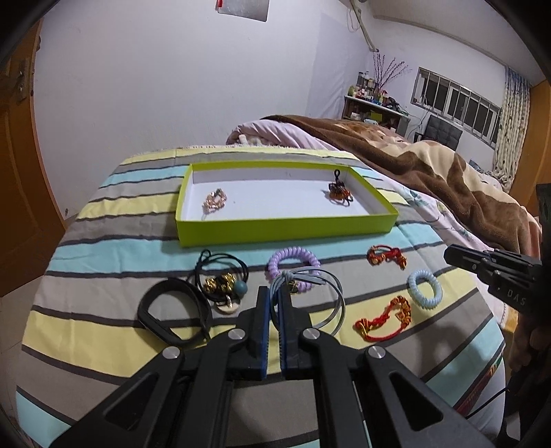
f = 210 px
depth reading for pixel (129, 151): 37.4 in
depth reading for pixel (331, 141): 26.6 in
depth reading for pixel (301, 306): 6.9 in
